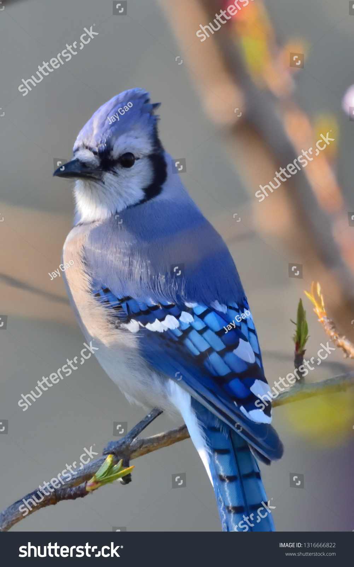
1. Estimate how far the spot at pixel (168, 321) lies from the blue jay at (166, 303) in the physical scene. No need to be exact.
9 millimetres
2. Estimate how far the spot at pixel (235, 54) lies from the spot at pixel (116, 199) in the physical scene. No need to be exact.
91 millimetres
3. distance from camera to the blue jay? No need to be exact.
428 millimetres
